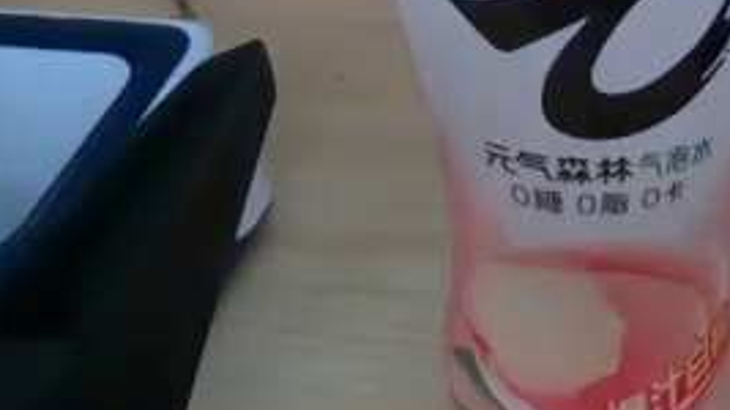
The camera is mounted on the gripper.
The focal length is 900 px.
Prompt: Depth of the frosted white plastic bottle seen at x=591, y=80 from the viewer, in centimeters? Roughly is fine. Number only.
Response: 11

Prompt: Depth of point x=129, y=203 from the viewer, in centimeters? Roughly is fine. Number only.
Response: 9

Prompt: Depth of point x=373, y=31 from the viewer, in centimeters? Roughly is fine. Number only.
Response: 37

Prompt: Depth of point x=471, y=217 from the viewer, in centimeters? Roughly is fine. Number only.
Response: 15

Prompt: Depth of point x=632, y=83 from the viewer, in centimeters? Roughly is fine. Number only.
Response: 11

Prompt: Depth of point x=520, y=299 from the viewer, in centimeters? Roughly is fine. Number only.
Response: 15

